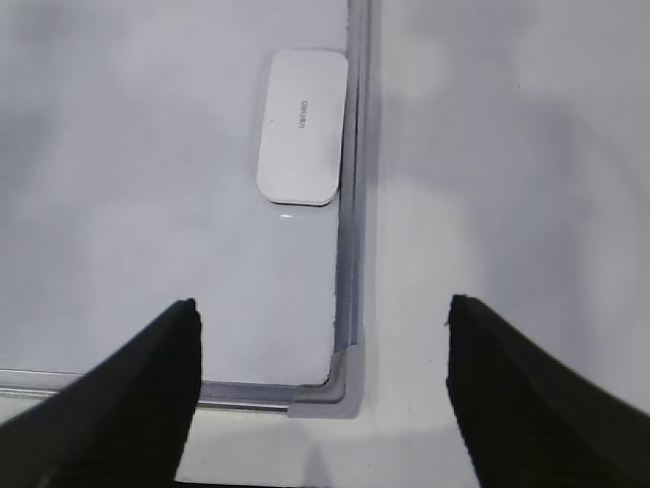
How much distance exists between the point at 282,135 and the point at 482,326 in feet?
0.999

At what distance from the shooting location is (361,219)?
38.9cm

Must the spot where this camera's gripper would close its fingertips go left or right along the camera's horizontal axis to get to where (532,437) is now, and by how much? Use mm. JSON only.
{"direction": "right", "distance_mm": 33}

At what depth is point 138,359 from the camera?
89 mm

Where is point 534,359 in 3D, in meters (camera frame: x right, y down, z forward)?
(0.037, 0.024, 0.089)

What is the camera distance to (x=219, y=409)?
1.113ft

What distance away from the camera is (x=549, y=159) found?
1.308 ft

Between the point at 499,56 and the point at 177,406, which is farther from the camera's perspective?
the point at 499,56

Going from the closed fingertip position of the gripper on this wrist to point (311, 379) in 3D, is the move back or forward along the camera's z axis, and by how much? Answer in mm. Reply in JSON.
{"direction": "forward", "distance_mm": 226}

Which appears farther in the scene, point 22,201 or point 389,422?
point 22,201

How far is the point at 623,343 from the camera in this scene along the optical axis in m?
0.354

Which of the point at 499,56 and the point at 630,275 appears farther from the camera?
the point at 499,56

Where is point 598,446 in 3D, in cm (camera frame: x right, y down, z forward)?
(3.5, 2.8, 6.4)

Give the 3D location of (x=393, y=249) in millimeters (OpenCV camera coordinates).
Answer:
(51, 18, 381)

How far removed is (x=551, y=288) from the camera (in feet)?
1.207

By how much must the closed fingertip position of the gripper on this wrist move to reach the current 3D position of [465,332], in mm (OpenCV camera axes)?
(31, -3, -15)

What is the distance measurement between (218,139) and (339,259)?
0.468 ft

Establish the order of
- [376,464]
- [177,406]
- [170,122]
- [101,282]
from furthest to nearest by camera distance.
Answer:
1. [170,122]
2. [101,282]
3. [376,464]
4. [177,406]

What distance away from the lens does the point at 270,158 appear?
0.380m

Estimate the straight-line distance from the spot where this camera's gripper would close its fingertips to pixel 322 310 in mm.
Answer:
243

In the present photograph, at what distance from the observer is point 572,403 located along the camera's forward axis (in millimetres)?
76

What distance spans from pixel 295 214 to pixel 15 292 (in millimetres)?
215

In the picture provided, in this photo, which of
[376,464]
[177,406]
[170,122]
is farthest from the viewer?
[170,122]

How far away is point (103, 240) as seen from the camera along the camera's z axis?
38.5 centimetres

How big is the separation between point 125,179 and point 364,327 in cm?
22.2

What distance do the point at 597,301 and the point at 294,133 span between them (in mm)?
255

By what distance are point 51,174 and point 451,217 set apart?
1.046 feet
